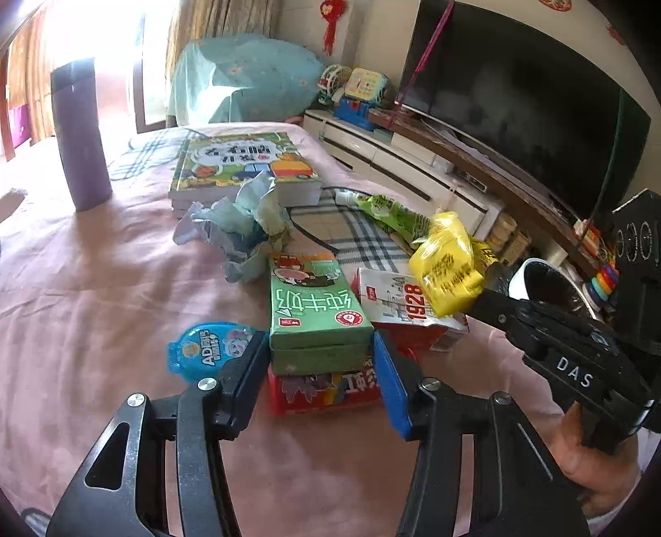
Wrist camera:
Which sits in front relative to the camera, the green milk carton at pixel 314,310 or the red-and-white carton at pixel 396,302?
the green milk carton
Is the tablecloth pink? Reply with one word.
Yes
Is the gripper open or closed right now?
It's open.
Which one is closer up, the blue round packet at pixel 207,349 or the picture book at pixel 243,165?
the blue round packet
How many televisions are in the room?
There is one television.
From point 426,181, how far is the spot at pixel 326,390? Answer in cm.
107.9 cm
